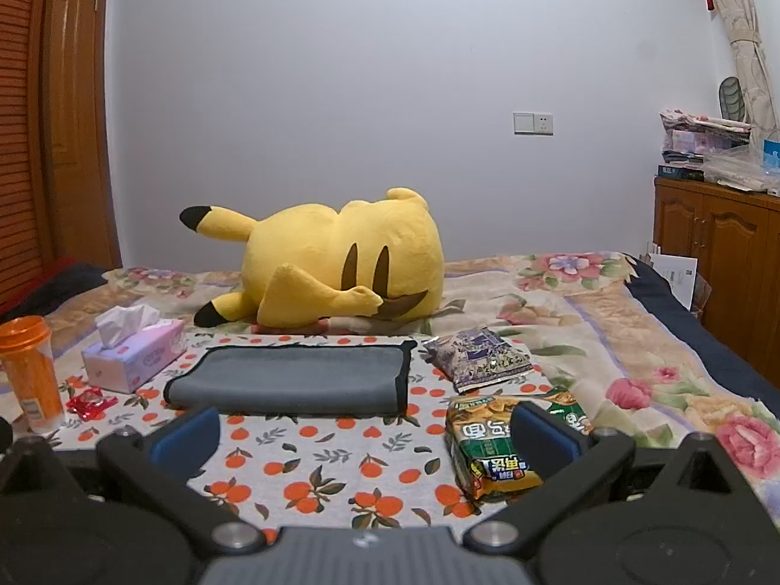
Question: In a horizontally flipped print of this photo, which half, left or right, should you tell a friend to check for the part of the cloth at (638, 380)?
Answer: left

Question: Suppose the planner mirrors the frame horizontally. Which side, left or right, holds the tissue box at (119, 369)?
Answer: right

